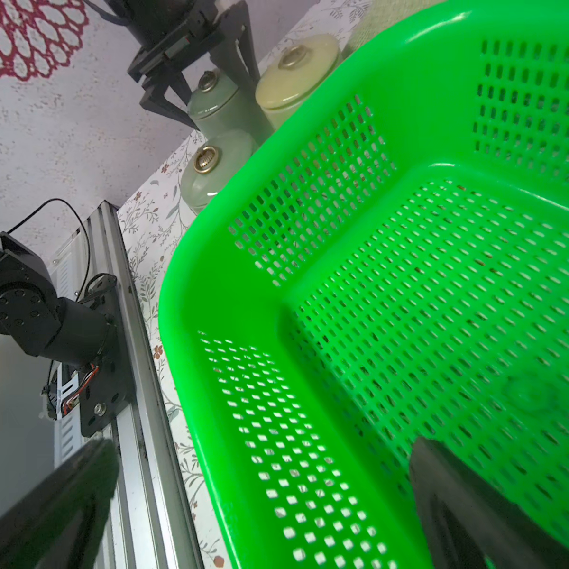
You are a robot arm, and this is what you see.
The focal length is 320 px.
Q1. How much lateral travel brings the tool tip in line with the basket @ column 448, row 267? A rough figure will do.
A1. 13cm to the right

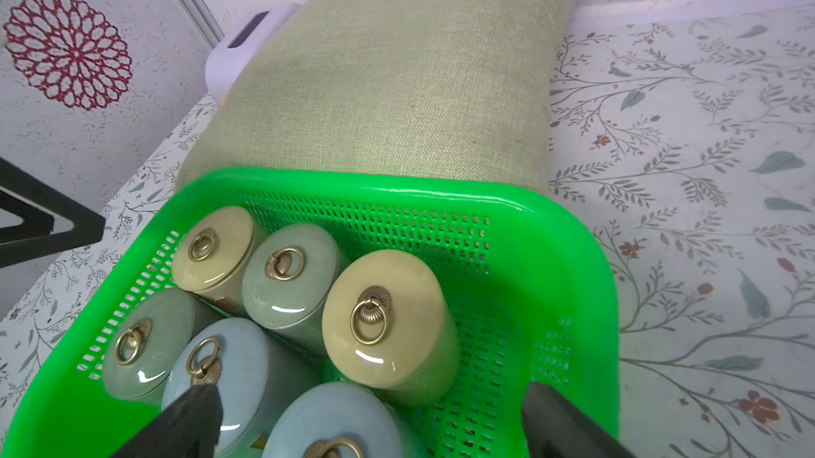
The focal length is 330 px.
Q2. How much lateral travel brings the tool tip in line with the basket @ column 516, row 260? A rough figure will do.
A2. 10cm to the right

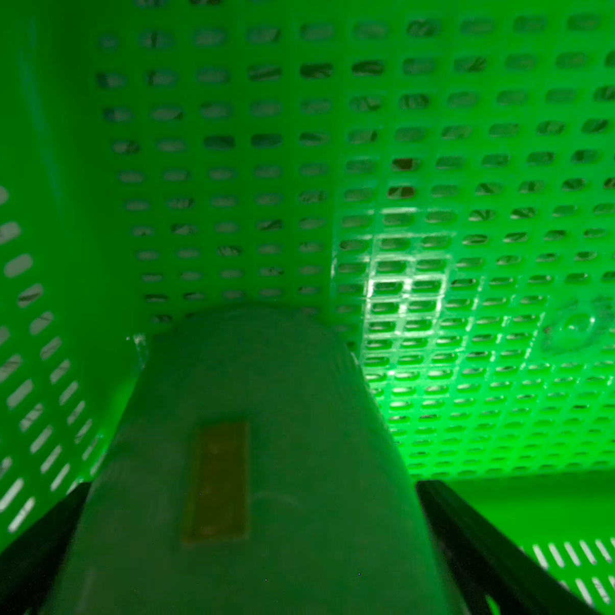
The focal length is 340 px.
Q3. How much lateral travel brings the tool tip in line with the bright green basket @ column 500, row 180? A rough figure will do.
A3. 6cm to the right

